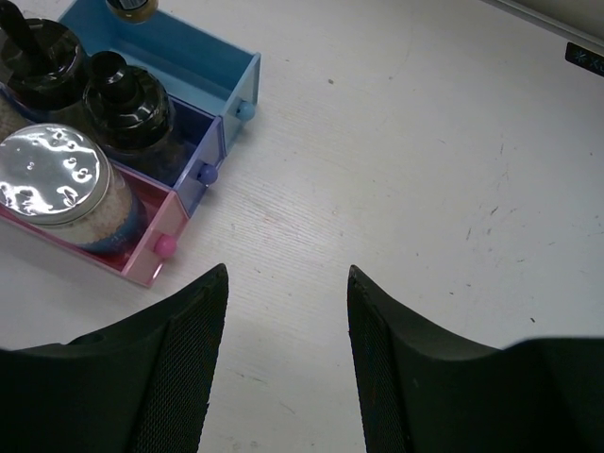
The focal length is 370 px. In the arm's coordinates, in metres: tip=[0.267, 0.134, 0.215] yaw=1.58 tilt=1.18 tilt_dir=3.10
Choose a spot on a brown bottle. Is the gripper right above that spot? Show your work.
Brown bottle: at (135, 16)
Where the gripper would land: (267, 312)
Error right in the image ≈ -0.119 m
Error up in the image ≈ 0.226 m
Image right, in the arm's axes = (cos(yaw), sin(yaw)) = (cos(1.58), sin(1.58)) = (-0.009, 1.000)
Image up, in the arm's axes = (-sin(yaw), cos(yaw)) = (-1.000, -0.009)
Move = error right × image right + error up × image up = -0.119 × (-0.009, 1.000) + 0.226 × (-1.000, -0.009) = (-0.225, -0.121) m
Goal = tip + move = (0.267, 0.134) + (-0.225, -0.121) = (0.042, 0.013) m
Length of the move = √((-0.225)² + (-0.121)²) = 0.255 m
Lined up (within 0.02 m)? 0.255 ≥ 0.02, so no
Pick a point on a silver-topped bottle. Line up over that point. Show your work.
Silver-topped bottle: at (61, 188)
Where the gripper would land: (267, 312)
Error right in the image ≈ -0.120 m
Error up in the image ≈ 0.052 m
Image right, in the arm's axes = (cos(yaw), sin(yaw)) = (cos(1.58), sin(1.58)) = (-0.009, 1.000)
Image up, in the arm's axes = (-sin(yaw), cos(yaw)) = (-1.000, -0.009)
Move = error right × image right + error up × image up = -0.120 × (-0.009, 1.000) + 0.052 × (-1.000, -0.009) = (-0.051, -0.120) m
Goal = tip + move = (0.267, 0.134) + (-0.051, -0.120) = (0.216, 0.014) m
Length of the move = √((-0.051)² + (-0.120)²) = 0.130 m
Already lined up (within 0.02 m)? 0.130 ≥ 0.02, so no
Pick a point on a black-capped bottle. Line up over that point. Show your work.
Black-capped bottle: at (128, 106)
Where the gripper would land: (267, 312)
Error right in the image ≈ -0.104 m
Error up in the image ≈ 0.128 m
Image right, in the arm's axes = (cos(yaw), sin(yaw)) = (cos(1.58), sin(1.58)) = (-0.009, 1.000)
Image up, in the arm's axes = (-sin(yaw), cos(yaw)) = (-1.000, -0.009)
Move = error right × image right + error up × image up = -0.104 × (-0.009, 1.000) + 0.128 × (-1.000, -0.009) = (-0.127, -0.105) m
Goal = tip + move = (0.267, 0.134) + (-0.127, -0.105) = (0.140, 0.029) m
Length of the move = √((-0.127)² + (-0.105)²) = 0.165 m
Already lined up (within 0.02 m)? 0.165 ≥ 0.02, so no
